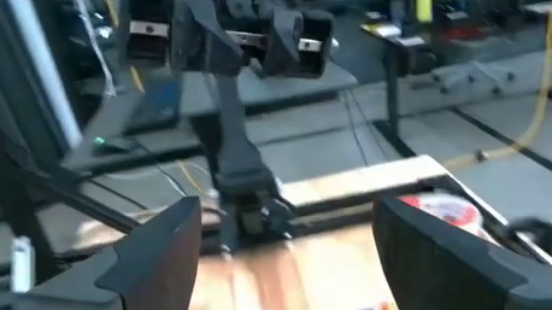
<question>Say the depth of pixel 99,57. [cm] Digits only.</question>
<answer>343.2</answer>
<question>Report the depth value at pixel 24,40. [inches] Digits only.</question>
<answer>114.8</answer>
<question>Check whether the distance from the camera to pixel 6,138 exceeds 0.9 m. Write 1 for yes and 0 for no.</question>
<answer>0</answer>
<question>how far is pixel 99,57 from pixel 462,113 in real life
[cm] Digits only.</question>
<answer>310.7</answer>
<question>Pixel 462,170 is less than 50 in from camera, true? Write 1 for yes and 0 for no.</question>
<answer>0</answer>
